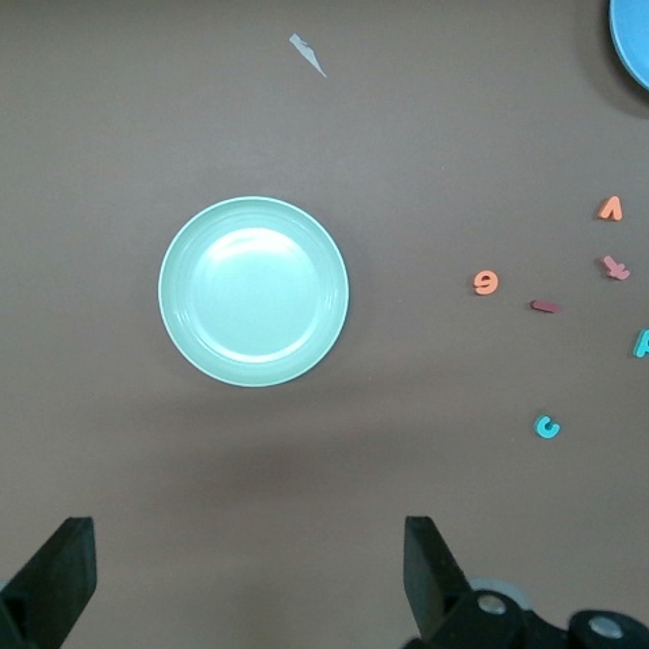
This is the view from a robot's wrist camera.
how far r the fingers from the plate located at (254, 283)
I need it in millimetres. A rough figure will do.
Measured from the fingertips, the plate located at (254, 283) is 414 mm away.
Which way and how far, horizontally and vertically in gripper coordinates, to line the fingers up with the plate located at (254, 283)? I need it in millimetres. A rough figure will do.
The alignment correction needed for the plate located at (254, 283) in the end effector's frame is 22 mm to the left and 77 mm up.
